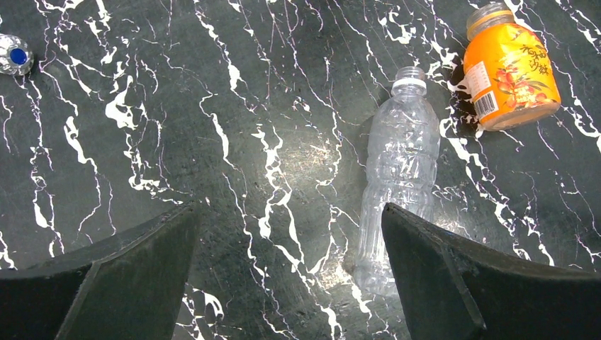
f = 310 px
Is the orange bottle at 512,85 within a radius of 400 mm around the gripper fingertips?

yep

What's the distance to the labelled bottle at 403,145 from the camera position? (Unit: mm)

262 mm

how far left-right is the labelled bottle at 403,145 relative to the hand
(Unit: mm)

right: 95 mm

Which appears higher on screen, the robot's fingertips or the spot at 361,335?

the robot's fingertips

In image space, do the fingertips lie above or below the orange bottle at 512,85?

below

